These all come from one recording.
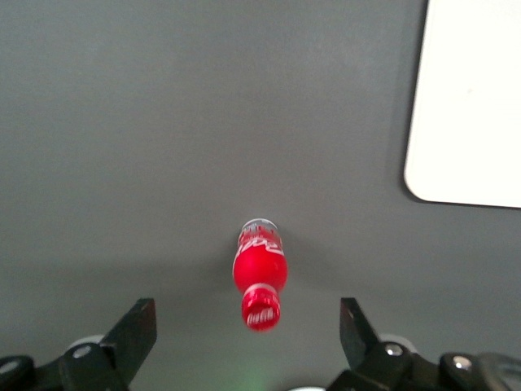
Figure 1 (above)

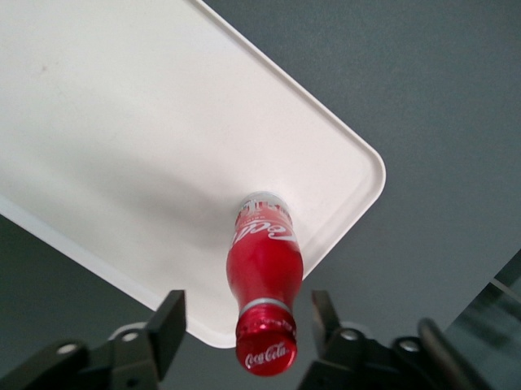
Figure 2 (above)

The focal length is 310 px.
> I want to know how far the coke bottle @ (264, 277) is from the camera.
Approximately 17.5 centimetres.
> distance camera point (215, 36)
The camera is 26.1 centimetres from point (215, 36).
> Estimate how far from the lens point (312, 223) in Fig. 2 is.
It's about 30.6 centimetres away.
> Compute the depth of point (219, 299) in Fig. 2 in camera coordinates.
It's 32.3 centimetres away.
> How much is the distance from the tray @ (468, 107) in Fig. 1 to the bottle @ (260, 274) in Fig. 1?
approx 32.4 centimetres
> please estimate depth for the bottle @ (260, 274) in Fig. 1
Roughly 23.5 centimetres from the viewpoint.
